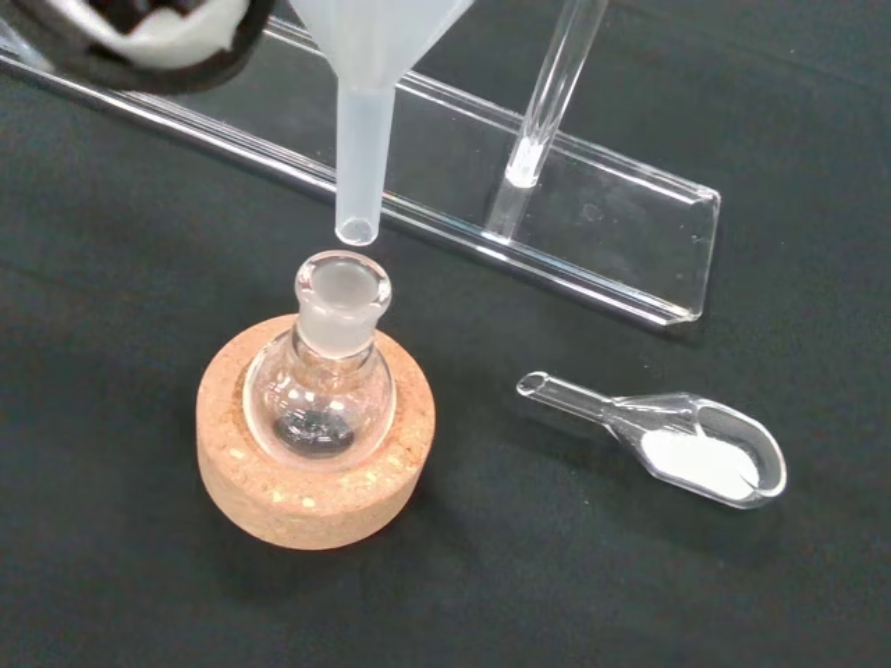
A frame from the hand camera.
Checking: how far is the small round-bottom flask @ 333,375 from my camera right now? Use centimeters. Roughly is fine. 25 cm
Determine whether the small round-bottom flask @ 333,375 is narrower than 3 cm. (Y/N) N
